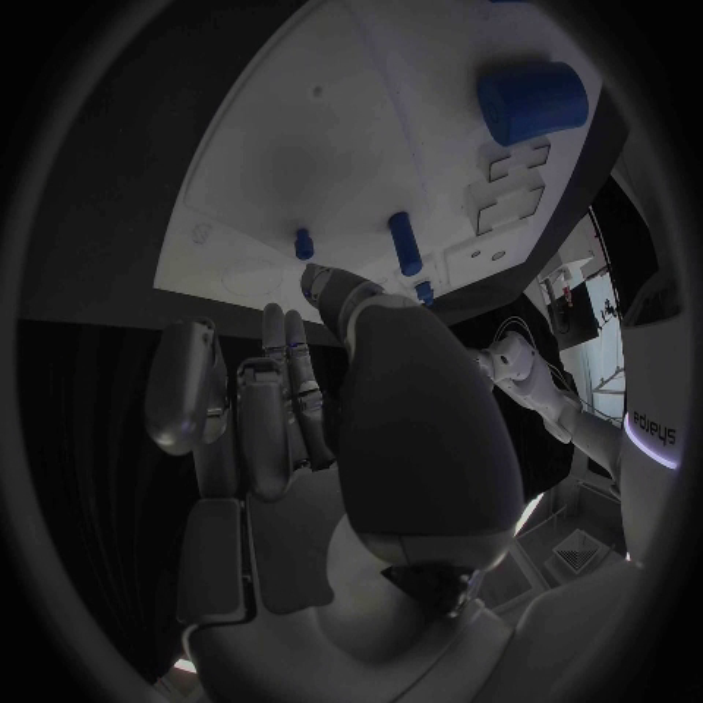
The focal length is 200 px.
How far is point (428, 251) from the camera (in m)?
0.198
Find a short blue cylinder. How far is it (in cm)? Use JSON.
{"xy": [406, 248], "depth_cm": 12.4}
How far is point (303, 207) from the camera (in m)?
0.106
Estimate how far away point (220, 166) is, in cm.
6.6
